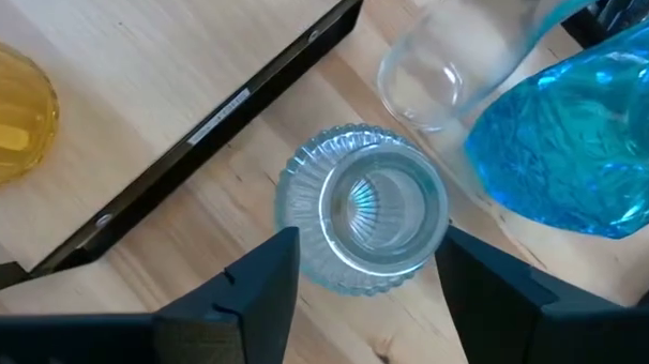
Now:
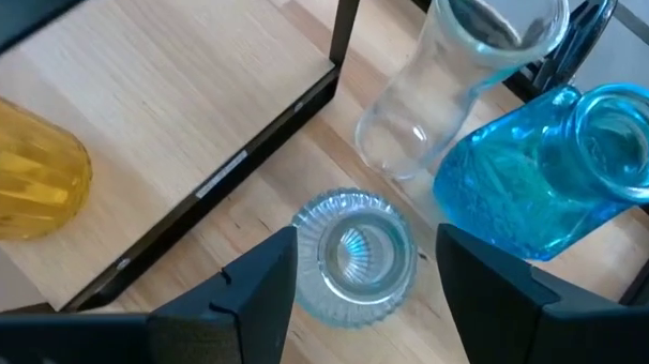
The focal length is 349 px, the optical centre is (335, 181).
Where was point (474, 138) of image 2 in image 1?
[542, 80]
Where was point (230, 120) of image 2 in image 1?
[229, 49]
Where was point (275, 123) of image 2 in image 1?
[285, 56]
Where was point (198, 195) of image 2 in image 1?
[191, 141]
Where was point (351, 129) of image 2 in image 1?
[373, 68]
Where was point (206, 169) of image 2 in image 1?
[199, 110]
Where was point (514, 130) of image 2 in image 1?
[600, 71]
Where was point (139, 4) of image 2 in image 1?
out of view
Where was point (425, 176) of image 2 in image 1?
[458, 129]
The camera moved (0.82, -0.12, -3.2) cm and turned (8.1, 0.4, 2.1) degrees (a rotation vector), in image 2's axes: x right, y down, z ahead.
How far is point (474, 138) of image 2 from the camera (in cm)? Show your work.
Match in image 1: (542, 80)
Lens distortion: small
Without the rotation = (542, 80) rotated by (-8.1, -0.4, -2.1) degrees = (530, 125)
Disparity in x = 530 - 474 = 56 px
Pixels from centre = 530 - 335 = 195 px
Depth = (focal length * move right - pixels from centre * move ahead) / disparity = (349 * 0.82 - 195 * (-3.2)) / 56 = (286.18 - (-624)) / 56 = 910.18 / 56 = 16.3 cm
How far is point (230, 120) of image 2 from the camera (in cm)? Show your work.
Match in image 1: (229, 49)
Lens distortion: small
Without the rotation = (229, 49) rotated by (-8.1, -0.4, -2.1) degrees = (227, 106)
Disparity in y = 106 - 120 = -14 px
Pixels from centre = 106 - 181 = -75 px
Depth = (focal length * move down - pixels from centre * move ahead) / disparity = (349 * (-0.12) - (-75) * (-3.2)) / (-14) = (-41.88 - 240) / (-14) = -281.88 / (-14) = 20.1 cm
